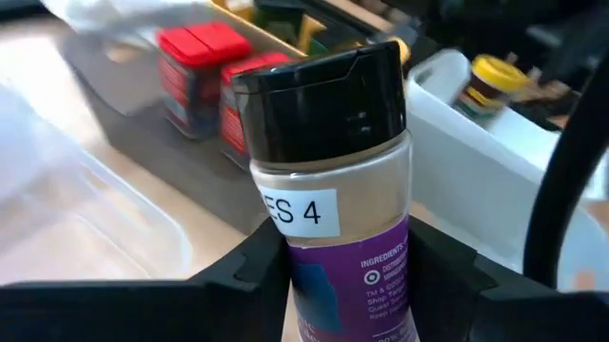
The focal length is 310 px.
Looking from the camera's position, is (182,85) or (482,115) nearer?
(182,85)

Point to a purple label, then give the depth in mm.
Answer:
[350,285], 76 mm

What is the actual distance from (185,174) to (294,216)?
8.28 inches

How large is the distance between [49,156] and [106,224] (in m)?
0.08

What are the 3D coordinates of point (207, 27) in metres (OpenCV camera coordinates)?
(-0.083, -0.123, 0.255)

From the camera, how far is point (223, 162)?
27.4cm

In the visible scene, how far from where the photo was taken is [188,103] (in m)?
0.25

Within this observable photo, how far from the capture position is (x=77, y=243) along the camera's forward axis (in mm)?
202

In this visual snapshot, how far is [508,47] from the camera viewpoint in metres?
0.65

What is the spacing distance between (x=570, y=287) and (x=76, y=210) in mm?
351

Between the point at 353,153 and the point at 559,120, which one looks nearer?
the point at 353,153

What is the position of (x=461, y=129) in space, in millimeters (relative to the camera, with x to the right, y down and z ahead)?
(125, -36, 249)

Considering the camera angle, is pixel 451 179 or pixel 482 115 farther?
pixel 482 115

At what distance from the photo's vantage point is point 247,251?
0.07 m

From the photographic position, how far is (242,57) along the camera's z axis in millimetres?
254

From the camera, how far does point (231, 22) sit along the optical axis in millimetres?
281

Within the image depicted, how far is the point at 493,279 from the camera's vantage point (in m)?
0.06

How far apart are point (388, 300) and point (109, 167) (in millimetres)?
245
